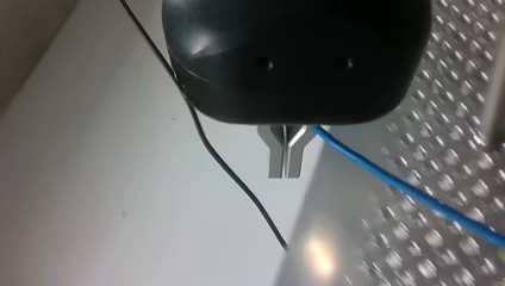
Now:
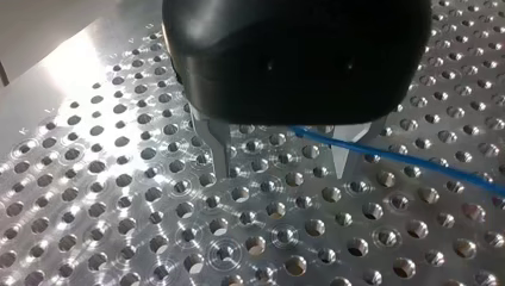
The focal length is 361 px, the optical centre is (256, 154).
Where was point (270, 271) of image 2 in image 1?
out of view
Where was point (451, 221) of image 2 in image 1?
out of view
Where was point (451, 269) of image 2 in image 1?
out of view
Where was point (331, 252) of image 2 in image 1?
out of view
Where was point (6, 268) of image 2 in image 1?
out of view
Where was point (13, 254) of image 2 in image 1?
out of view
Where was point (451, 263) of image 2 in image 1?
out of view
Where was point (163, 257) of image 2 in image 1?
out of view
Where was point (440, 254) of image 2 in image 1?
out of view
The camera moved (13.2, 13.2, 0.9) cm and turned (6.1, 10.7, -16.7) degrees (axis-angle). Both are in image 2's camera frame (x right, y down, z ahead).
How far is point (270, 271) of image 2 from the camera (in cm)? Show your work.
In image 1: out of view, so can't triangulate
Estimated depth ≈ 15.8 cm
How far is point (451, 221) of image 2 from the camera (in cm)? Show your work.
In image 1: out of view, so can't triangulate
Estimated depth ≈ 16.5 cm
